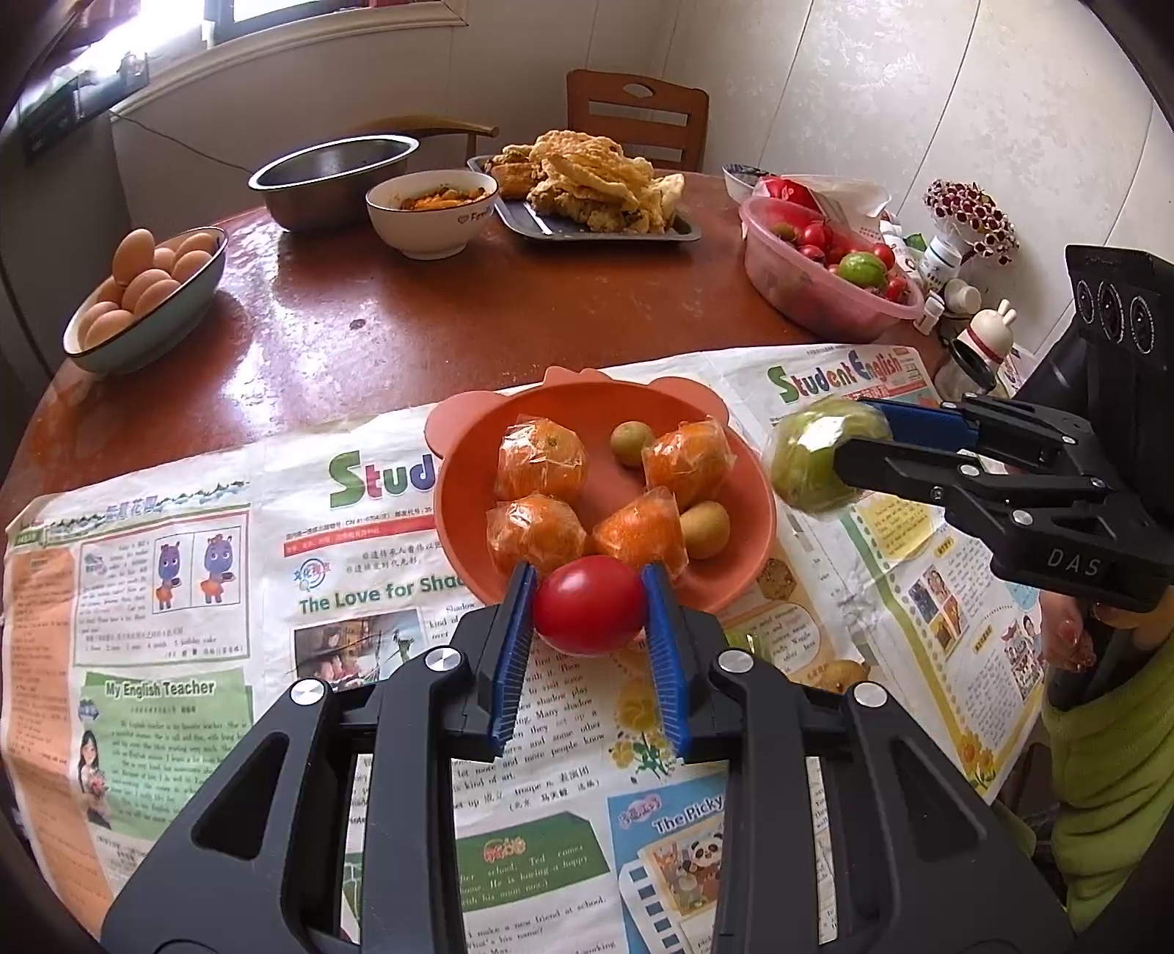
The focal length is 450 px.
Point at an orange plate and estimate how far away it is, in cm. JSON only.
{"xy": [467, 425], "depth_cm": 20.4}
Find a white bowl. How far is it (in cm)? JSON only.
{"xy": [438, 233], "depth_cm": 30.7}
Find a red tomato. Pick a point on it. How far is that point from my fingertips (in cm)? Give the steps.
Where the fingertips would meet: at (586, 587), depth ≈ 13.1 cm
Red tomato: at (588, 607), depth ≈ 10.5 cm
Ahead = object depth − fingertip depth = 10.5 − 13.1 = -2.6 cm
Right of the fingertips ≈ 0.1 cm
Down from the fingertips ≈ -0.1 cm
Straight-line distance = √(ahead² + right² + down²) = √((-2.6)² + 0.1² + (-0.1)²) = 2.6 cm
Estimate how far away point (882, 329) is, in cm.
34.5
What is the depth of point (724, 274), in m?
0.404
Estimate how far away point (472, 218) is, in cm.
30.9
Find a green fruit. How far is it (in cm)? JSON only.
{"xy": [805, 478], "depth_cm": 15.3}
